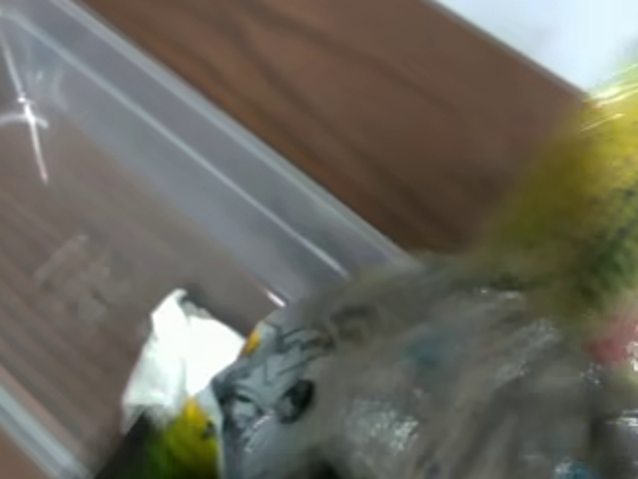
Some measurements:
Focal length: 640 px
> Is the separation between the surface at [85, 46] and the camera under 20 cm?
No.
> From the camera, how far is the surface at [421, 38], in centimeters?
41.2 cm.
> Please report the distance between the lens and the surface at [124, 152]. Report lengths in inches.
12.4 in.
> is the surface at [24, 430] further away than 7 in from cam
Yes.
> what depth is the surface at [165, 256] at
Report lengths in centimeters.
31.5 cm.
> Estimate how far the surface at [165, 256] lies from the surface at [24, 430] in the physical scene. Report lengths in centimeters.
10.5 cm.
